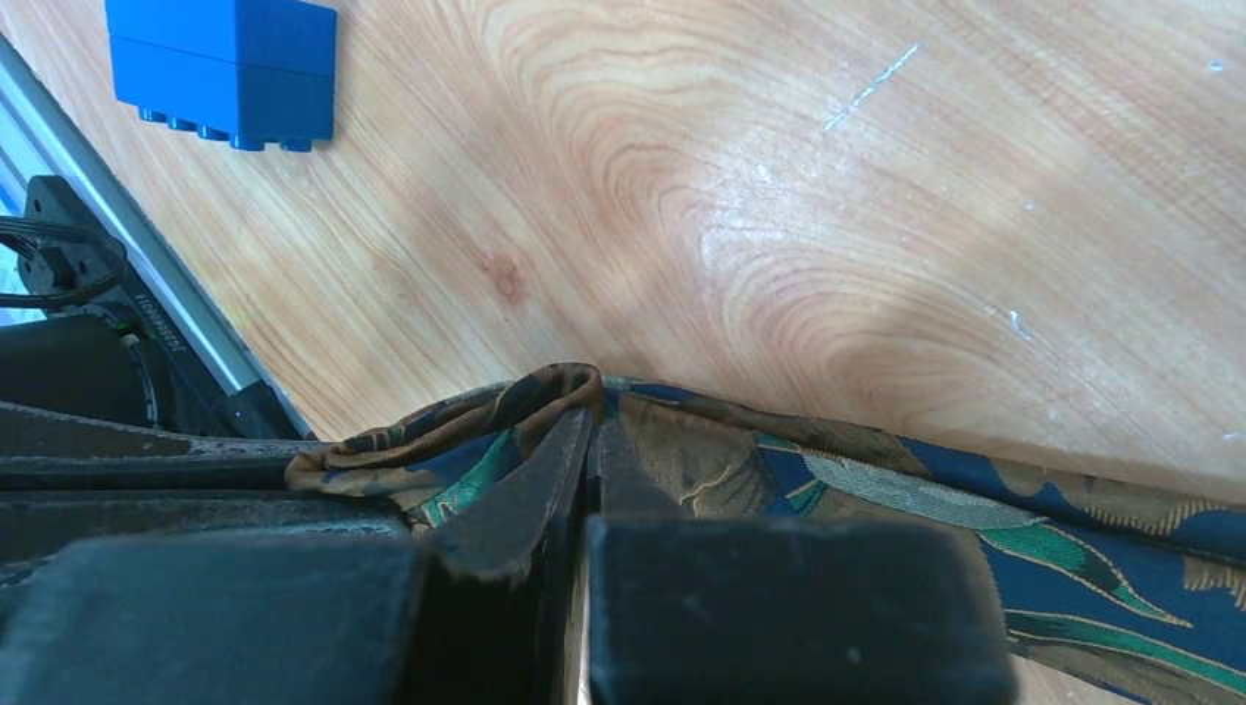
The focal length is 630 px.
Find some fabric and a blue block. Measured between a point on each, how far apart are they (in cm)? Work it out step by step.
Fabric: pixel (1114, 557), depth ≈ 11.4 cm
Blue block: pixel (253, 106), depth ≈ 17.7 cm
Offset across the image ≈ 22.2 cm
Depth offset = 17.7 - 11.4 = 6.3 cm
Distance = √(offset across the image² + depth offset²) = √(22.2² + 6.3²) = 23.1 cm
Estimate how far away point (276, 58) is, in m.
0.178
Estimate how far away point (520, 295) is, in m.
0.181
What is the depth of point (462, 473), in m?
0.134
